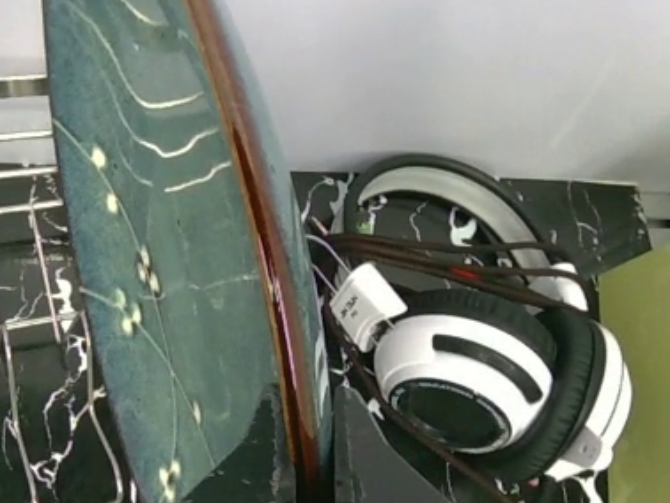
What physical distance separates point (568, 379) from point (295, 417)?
0.887 feet

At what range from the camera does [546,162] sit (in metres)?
0.485

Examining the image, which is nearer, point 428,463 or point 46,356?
point 46,356

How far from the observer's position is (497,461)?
366mm

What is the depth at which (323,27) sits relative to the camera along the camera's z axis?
31.6cm

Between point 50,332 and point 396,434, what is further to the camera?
point 396,434

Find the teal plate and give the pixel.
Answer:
(178, 289)

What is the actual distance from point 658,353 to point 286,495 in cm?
39.8

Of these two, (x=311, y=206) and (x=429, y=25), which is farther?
(x=311, y=206)

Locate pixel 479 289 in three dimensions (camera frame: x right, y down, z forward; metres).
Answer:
(0.080, 0.022, 0.387)

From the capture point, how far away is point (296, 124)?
394mm

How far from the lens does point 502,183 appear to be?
500 millimetres

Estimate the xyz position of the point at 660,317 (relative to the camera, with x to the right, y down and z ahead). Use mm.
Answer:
(204, 42, 435)

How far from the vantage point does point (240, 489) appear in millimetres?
88

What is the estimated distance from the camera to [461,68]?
360 mm

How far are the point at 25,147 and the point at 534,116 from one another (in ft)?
0.949

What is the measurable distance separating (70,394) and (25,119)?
0.141 m

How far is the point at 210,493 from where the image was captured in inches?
3.42
